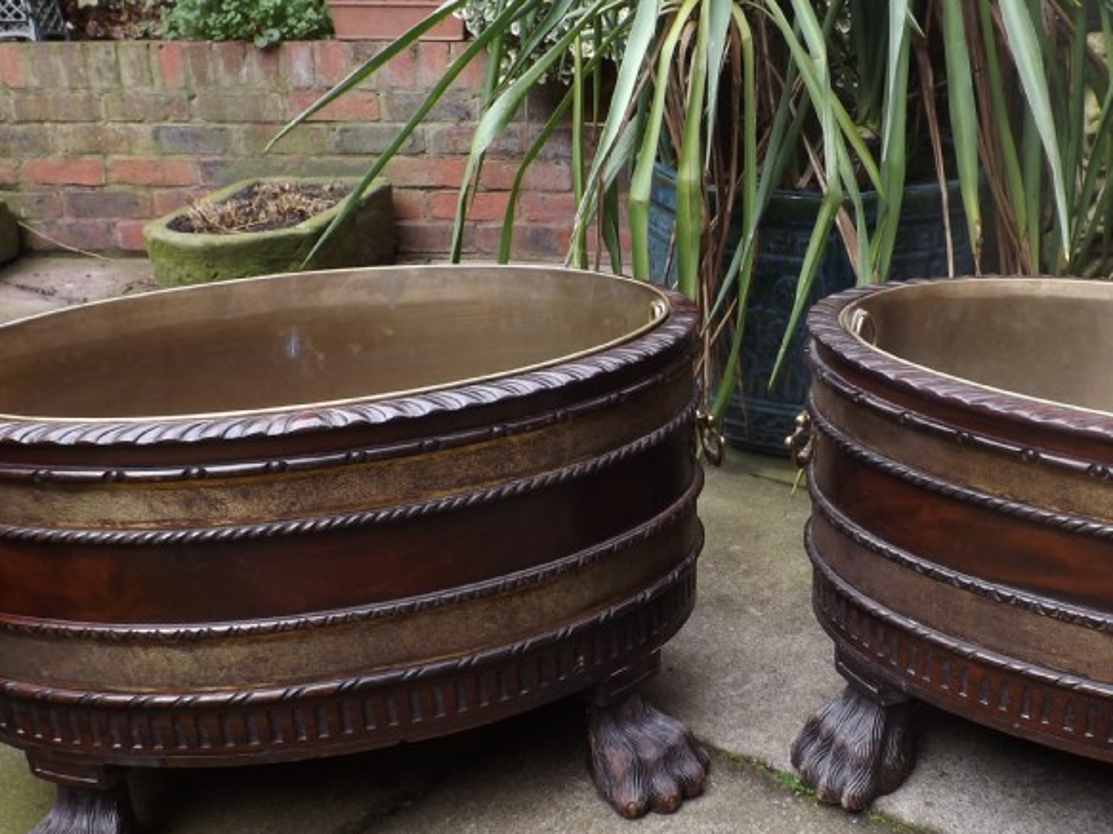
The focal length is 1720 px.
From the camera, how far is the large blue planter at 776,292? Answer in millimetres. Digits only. 2154
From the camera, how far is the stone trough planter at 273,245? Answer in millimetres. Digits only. 2814
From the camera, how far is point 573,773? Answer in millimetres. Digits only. 1535
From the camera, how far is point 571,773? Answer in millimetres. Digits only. 1535
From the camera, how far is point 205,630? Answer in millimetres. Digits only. 1259
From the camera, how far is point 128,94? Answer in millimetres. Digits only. 3310
